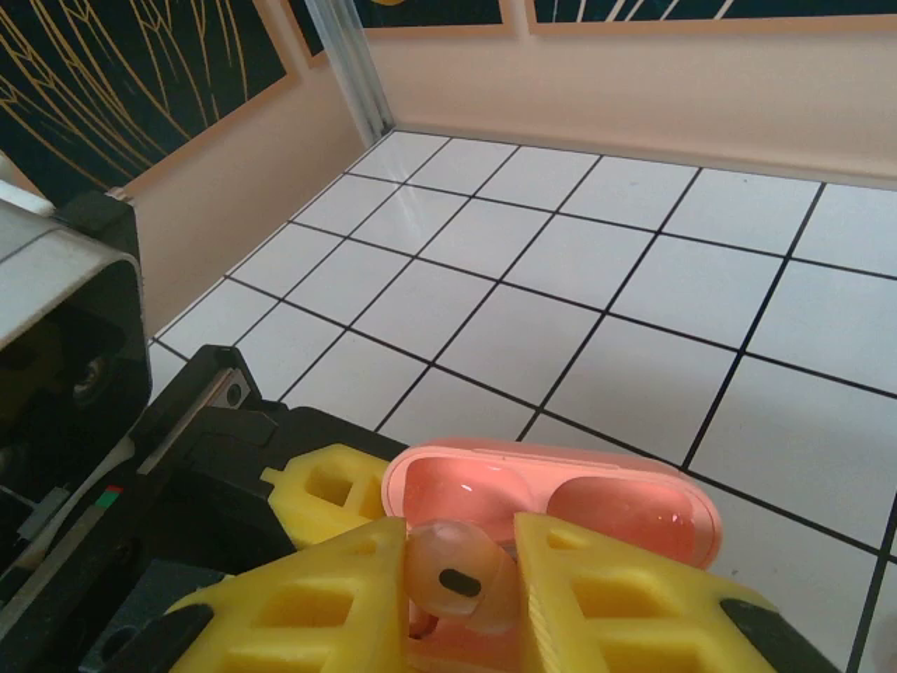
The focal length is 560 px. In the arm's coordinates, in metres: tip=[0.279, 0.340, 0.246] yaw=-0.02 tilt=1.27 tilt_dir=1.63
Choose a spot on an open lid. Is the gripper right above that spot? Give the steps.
Open lid: pixel (561, 502)
Where the gripper would land: (460, 546)
Offset right in the picture ≈ 0.018 m
Offset up in the picture ≈ 0.009 m
Picture right, in the arm's axes = (cos(yaw), sin(yaw)) = (cos(-0.02), sin(-0.02)) = (1.000, -0.020)
Picture up, in the arm's axes = (-sin(yaw), cos(yaw)) = (0.020, 1.000)
Move = offset right × picture right + offset up × picture up = 0.018 × (1.000, -0.020) + 0.009 × (0.020, 1.000) = (0.018, 0.009) m
New position = tip + move = (0.279, 0.340) + (0.018, 0.009) = (0.297, 0.349) m
Length of the move = √(0.018² + 0.009²) = 0.02012 m
Lined up (within 0.02 m)? 0.02012 ≥ 0.02, so no
